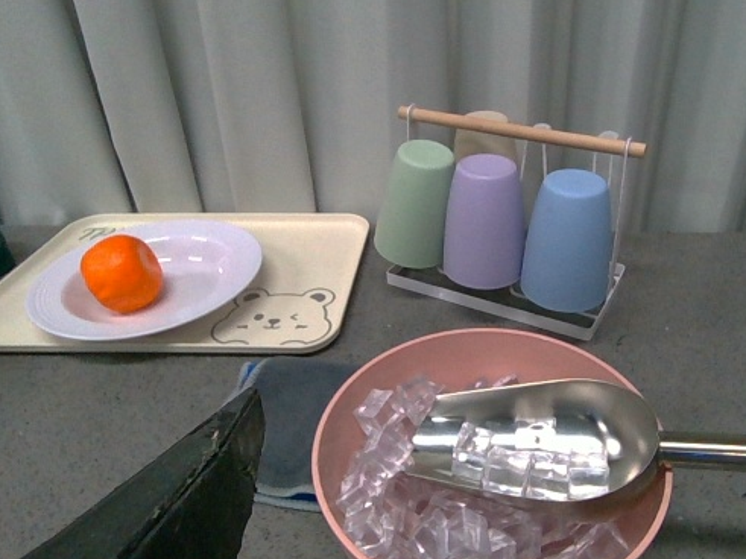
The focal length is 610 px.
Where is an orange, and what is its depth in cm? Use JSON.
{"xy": [120, 268], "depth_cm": 57.7}
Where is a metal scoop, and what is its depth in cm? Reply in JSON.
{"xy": [593, 421], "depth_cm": 35.0}
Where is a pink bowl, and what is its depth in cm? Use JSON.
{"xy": [455, 359], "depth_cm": 42.8}
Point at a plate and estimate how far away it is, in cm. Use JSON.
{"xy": [208, 257], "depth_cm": 70.3}
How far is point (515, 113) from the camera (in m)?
0.689
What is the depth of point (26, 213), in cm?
81.0
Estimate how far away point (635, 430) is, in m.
0.334
